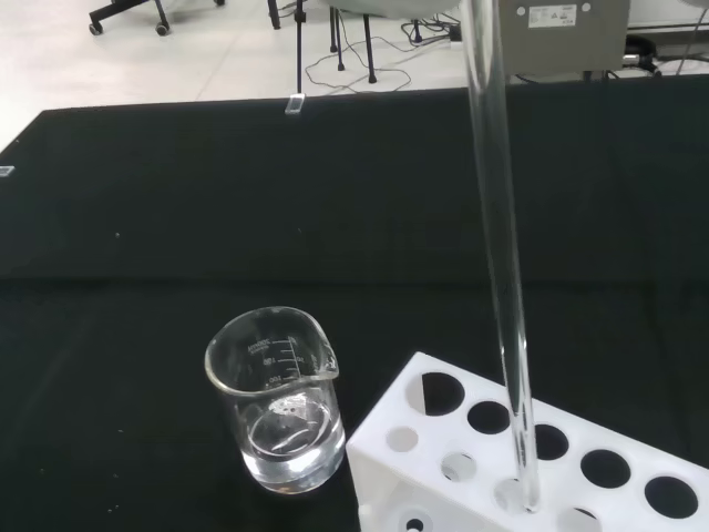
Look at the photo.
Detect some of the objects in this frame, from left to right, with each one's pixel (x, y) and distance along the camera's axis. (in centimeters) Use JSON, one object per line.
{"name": "clear glass beaker", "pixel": [274, 369], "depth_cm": 43.0}
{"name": "white test tube rack", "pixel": [411, 470], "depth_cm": 31.8}
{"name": "gray metal box", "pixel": [545, 37], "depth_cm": 213.5}

